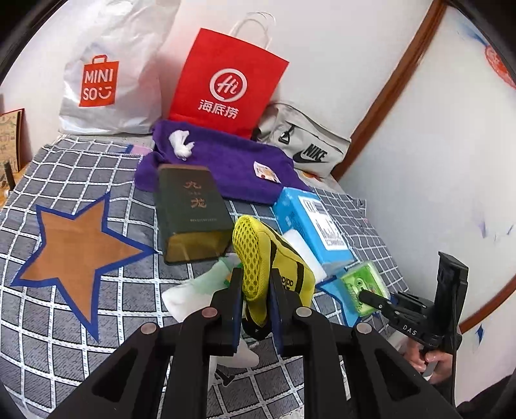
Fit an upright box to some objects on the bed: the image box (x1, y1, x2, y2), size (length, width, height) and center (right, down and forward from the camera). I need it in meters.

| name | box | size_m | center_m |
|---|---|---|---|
| dark green box | [154, 164, 234, 264] | [0.117, 0.076, 0.060] | [-0.092, 0.004, 0.240] |

